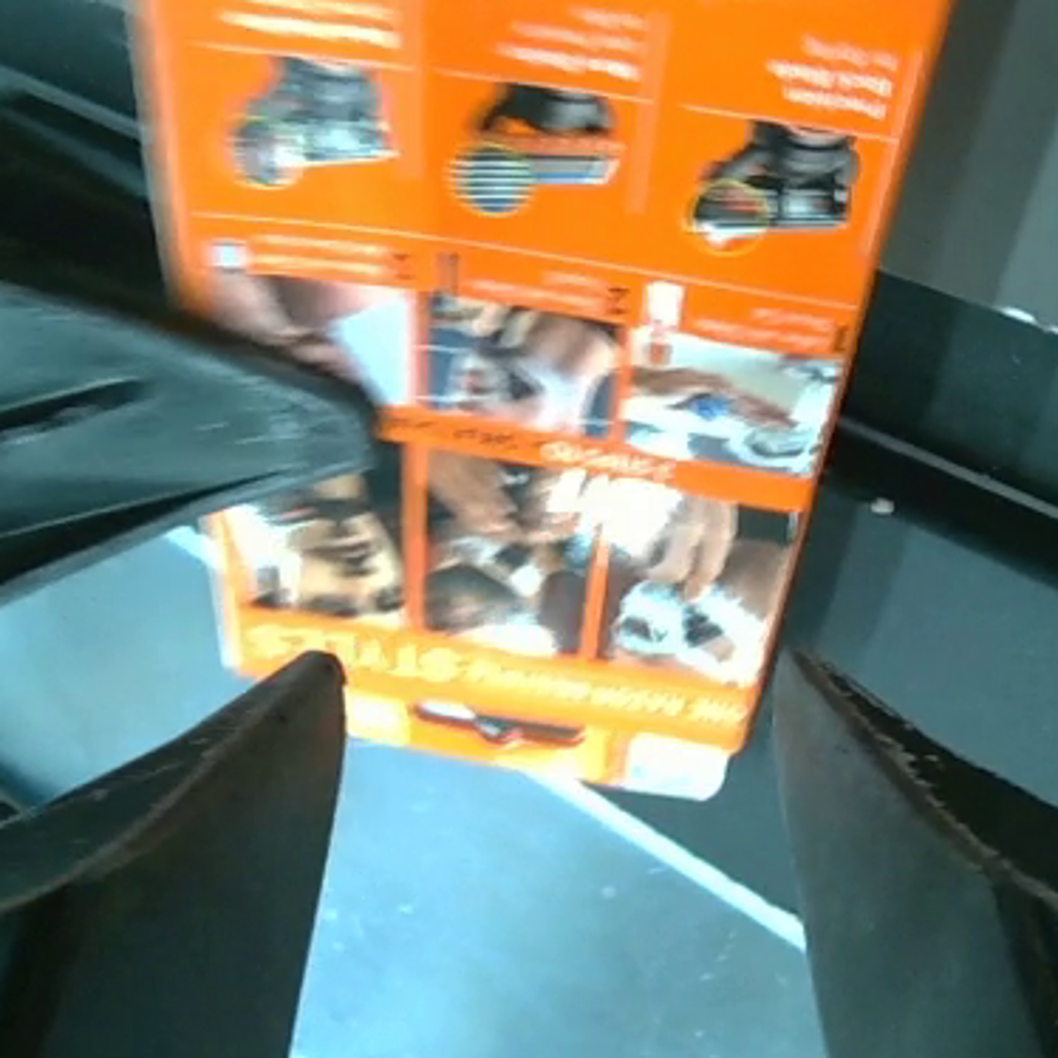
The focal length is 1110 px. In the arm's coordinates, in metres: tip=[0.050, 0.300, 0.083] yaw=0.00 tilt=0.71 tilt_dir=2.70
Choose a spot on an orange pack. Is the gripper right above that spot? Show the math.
Orange pack: at (533, 123)
Where the gripper would land: (728, 528)
Offset right in the image ≈ -0.025 m
Offset up in the image ≈ 0.063 m
Image right, in the arm's axes = (cos(yaw), sin(yaw)) = (cos(0.00), sin(0.00)) = (1.000, 0.000)
Image up, in the arm's axes = (-sin(yaw), cos(yaw)) = (0.000, 1.000)
Move = offset right × image right + offset up × image up = -0.025 × (1.000, 0.000) + 0.063 × (0.000, 1.000) = (-0.025, 0.063) m
New position = tip + move = (0.050, 0.300) + (-0.025, 0.063) = (0.025, 0.363) m
Length of the move = √((-0.025)² + 0.063²) = 0.068 m
Lined up (within 0.02 m)? 0.068 ≥ 0.02, so no
